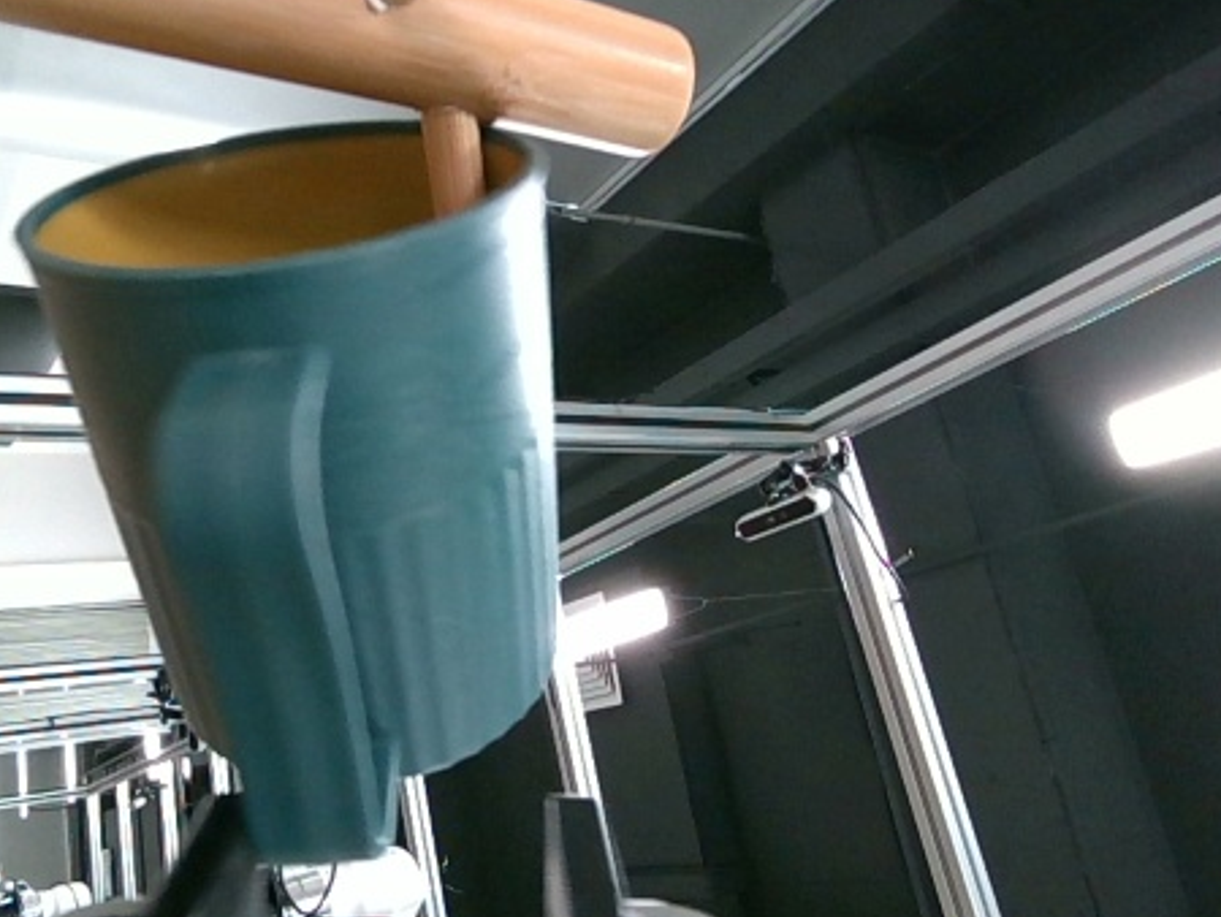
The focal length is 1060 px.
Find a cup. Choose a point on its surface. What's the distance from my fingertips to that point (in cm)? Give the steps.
Where the fingertips would meet: pixel (406, 845), depth ~ 16.4 cm
Cup: pixel (310, 356), depth ~ 10.1 cm
Forward = object depth - fingertip depth = 10.1 - 16.4 = -6.3 cm
Right of the fingertips ~ -0.5 cm
Down from the fingertips ~ -7.1 cm
Total distance = sqrt(forward**2 + right**2 + down**2) = sqrt((-6.3)**2 + (-0.5)**2 + (-7.1)**2) = 9.5 cm
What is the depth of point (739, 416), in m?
1.181
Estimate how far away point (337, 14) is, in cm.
13.8
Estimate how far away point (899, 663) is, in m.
1.085
